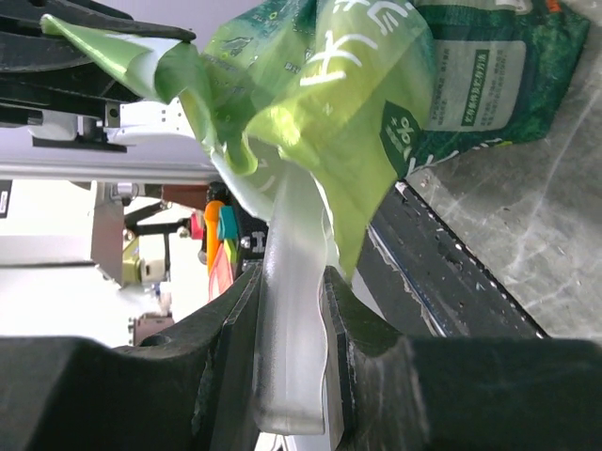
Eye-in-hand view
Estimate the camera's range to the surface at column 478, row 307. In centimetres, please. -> Looks like 25.5 cm.
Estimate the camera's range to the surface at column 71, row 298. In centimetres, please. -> Looks like 261.8 cm.
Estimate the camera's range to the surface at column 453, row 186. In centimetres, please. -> Looks like 27.8 cm.
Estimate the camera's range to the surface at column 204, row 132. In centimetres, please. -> Looks like 14.7 cm.
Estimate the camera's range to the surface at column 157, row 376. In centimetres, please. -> Looks like 4.7 cm.
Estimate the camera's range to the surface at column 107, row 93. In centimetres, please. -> Looks like 24.1 cm.
